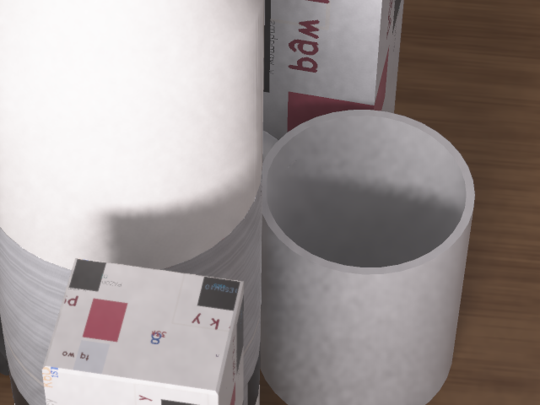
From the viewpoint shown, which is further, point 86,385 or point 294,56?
point 294,56

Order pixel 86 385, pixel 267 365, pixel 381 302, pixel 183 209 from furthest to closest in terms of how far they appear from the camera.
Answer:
pixel 267 365
pixel 381 302
pixel 183 209
pixel 86 385

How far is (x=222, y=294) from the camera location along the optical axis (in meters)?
0.527

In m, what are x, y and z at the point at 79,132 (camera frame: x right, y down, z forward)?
(-0.052, -0.019, 0.536)

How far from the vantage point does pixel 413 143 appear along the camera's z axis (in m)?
0.715

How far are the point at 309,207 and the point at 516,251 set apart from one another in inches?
3.88

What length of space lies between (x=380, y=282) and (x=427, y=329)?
0.042 m

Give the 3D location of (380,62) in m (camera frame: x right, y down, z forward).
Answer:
(0.040, -0.051, 0.713)

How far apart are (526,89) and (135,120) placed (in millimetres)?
350

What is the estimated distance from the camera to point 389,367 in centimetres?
70.8

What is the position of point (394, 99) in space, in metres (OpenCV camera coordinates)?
(0.052, -0.043, 0.812)

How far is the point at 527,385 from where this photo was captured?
0.748 m

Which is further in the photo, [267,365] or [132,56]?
[267,365]

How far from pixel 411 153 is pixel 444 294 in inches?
2.28

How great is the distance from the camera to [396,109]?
841 millimetres

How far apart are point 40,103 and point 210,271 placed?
0.093 m

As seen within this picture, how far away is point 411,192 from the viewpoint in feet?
2.413

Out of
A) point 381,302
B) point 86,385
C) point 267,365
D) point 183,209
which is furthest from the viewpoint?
point 267,365

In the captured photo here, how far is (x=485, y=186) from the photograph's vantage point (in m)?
0.813

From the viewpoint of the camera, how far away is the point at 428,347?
711 mm

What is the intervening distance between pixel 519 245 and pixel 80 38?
31.8 cm

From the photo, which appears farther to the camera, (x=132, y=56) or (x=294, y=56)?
(x=294, y=56)

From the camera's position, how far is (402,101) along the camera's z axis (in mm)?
844
